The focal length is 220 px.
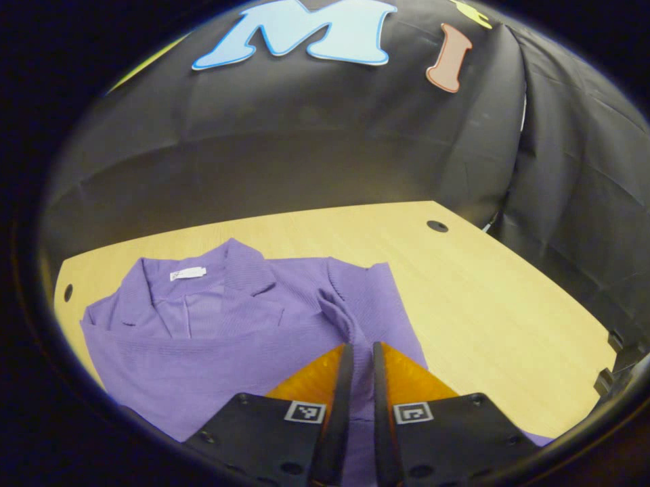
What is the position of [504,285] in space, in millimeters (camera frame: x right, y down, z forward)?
(316, 87, 281)

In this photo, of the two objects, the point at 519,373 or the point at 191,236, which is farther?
the point at 191,236

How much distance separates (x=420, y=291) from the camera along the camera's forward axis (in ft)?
0.904

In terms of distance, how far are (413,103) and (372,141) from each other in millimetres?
153

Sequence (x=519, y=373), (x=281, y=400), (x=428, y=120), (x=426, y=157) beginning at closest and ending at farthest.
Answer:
(x=281, y=400)
(x=519, y=373)
(x=428, y=120)
(x=426, y=157)

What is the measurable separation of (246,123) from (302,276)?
31.3 cm

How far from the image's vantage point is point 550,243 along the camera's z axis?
0.406 metres

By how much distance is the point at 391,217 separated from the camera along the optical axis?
0.474 m

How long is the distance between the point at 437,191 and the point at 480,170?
17.8 centimetres

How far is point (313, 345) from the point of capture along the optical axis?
0.185m

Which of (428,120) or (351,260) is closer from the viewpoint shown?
(351,260)

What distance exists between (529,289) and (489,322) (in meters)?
0.170

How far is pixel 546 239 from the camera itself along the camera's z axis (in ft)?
1.392

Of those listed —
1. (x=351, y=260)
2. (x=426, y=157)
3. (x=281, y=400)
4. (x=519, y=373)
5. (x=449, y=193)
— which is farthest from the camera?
(x=449, y=193)

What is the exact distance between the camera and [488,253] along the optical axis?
369 mm

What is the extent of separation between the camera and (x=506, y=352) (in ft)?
0.553

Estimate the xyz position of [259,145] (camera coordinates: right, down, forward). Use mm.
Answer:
(-128, -203, 350)

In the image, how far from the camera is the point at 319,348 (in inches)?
7.14

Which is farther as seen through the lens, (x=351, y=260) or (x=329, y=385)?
(x=351, y=260)

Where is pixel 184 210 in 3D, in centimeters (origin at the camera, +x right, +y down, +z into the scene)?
(-29.3, -7.7, 37.3)

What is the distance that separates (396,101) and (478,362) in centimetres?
54.9

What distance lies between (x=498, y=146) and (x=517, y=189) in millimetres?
188

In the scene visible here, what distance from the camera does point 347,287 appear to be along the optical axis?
0.261 meters
